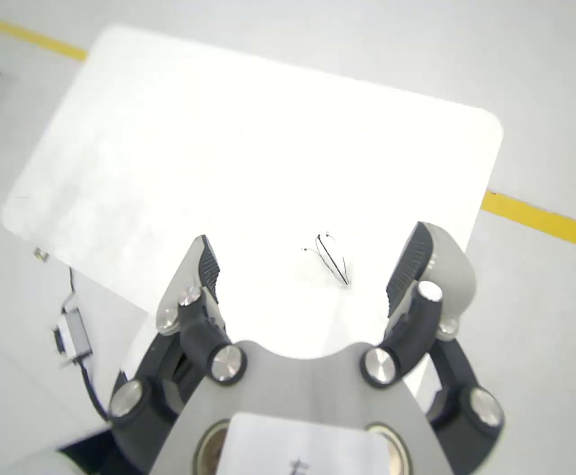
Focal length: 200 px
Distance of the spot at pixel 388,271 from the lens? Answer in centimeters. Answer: 34.5 cm from the camera.
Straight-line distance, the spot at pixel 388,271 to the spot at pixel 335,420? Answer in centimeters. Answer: About 32.8 cm apart.
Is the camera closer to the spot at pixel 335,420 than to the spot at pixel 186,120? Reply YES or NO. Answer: YES.
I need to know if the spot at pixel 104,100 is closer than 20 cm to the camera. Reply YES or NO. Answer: NO.
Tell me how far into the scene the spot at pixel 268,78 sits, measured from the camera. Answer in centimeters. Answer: About 44.7 cm.
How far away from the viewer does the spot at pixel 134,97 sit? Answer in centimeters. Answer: Roughly 49.6 cm from the viewpoint.
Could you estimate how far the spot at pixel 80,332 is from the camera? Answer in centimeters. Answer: It's roughly 45.1 cm from the lens.
